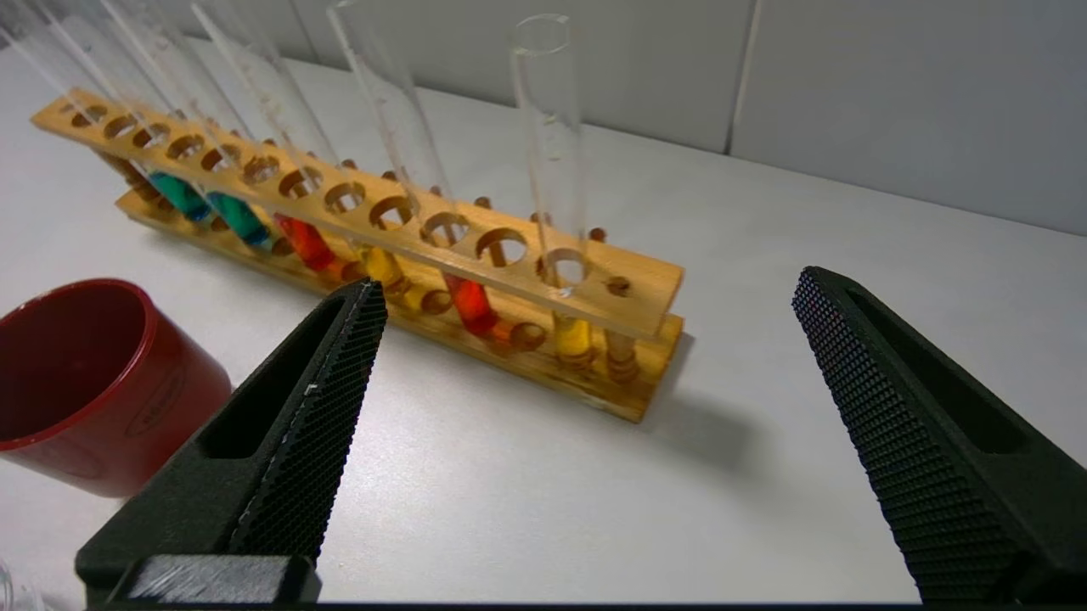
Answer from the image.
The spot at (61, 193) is 0.0 cm above the table.
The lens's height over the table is 26.0 cm.
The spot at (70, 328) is 7.4 cm above the table.
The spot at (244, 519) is 19.2 cm above the table.
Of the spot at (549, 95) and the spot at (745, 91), the spot at (549, 95) is higher.
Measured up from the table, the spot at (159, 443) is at 5.0 cm.
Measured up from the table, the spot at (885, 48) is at 9.1 cm.
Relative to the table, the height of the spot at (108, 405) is 8.5 cm.
